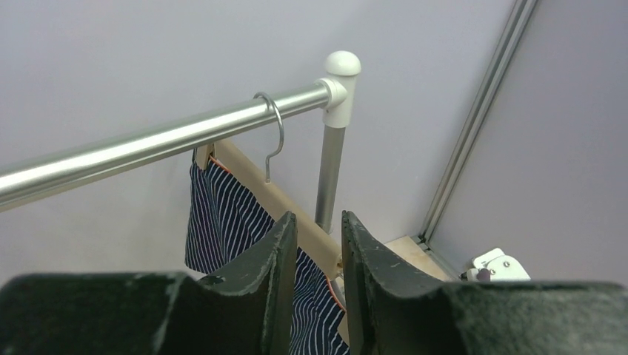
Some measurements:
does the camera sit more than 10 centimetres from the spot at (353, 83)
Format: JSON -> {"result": true}
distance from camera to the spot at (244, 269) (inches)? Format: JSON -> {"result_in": 3.2}
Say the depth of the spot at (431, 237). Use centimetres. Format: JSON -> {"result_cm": 93.8}
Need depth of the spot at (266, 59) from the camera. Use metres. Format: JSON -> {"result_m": 0.443}
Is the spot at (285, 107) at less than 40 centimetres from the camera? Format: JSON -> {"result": true}
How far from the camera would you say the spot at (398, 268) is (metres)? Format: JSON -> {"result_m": 0.083}
